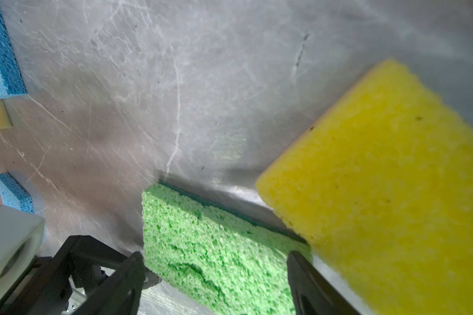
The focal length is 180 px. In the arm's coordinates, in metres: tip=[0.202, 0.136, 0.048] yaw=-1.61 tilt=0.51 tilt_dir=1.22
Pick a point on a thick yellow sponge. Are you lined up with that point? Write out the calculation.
Thick yellow sponge: at (374, 185)
Going straight down, the gripper lands at: (226, 238)
Offset right in the picture: about 0.059 m
Offset up in the picture: about 0.045 m
Picture right, in the arm's axes = (cos(yaw), sin(yaw)) = (cos(-1.61), sin(-1.61)) = (-0.039, -0.999)
Picture up, in the arm's axes = (-sin(yaw), cos(yaw)) = (0.999, -0.039)
Move = offset right * picture right + offset up * picture up = 0.059 * (-0.039, -0.999) + 0.045 * (0.999, -0.039) = (0.043, -0.061) m
Goal = tip + move = (0.202, 0.136) + (0.043, -0.061) = (0.245, 0.075) m
Length of the move = sqrt(0.043^2 + (-0.061)^2) = 0.075 m
Lined up (within 0.02 m)? 0.075 >= 0.02, so no
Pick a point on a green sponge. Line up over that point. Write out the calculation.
Green sponge: at (220, 258)
Going straight down, the gripper lands at: (226, 238)
Offset right in the picture: about -0.004 m
Offset up in the picture: about -0.016 m
Picture right, in the arm's axes = (cos(yaw), sin(yaw)) = (cos(-1.61), sin(-1.61)) = (-0.039, -0.999)
Picture up, in the arm's axes = (-sin(yaw), cos(yaw)) = (0.999, -0.039)
Move = offset right * picture right + offset up * picture up = -0.004 * (-0.039, -0.999) + (-0.016) * (0.999, -0.039) = (-0.016, 0.005) m
Goal = tip + move = (0.202, 0.136) + (-0.016, 0.005) = (0.186, 0.141) m
Length of the move = sqrt((-0.016)^2 + 0.005^2) = 0.017 m
Lined up already (within 0.02 m)? 0.017 < 0.02, so yes
